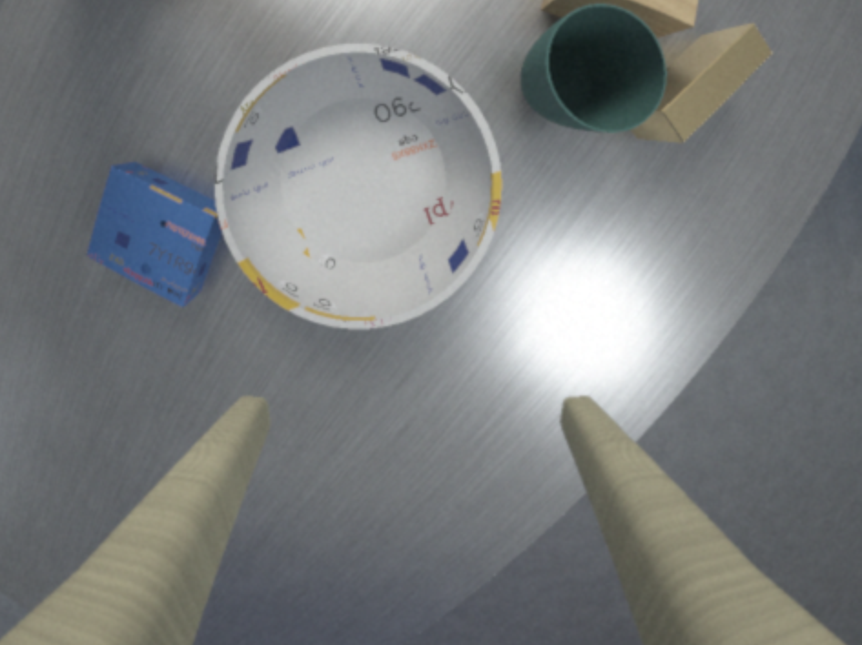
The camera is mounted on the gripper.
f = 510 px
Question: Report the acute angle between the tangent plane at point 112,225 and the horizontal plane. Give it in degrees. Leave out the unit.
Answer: 0

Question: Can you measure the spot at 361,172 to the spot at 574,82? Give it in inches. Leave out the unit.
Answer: 5

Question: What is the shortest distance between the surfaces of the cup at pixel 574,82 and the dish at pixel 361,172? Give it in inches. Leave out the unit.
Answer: 1

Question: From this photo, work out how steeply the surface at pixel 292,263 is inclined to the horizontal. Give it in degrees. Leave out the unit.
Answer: 60

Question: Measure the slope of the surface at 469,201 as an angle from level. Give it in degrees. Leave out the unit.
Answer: 62

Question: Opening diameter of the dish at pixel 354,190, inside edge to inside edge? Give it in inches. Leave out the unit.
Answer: 5

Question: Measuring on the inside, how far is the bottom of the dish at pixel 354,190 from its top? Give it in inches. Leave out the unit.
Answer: 2

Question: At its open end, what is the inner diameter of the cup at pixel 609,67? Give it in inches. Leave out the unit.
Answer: 2

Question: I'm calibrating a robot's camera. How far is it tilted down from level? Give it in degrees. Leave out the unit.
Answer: 68

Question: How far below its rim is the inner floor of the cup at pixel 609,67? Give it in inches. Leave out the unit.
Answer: 3

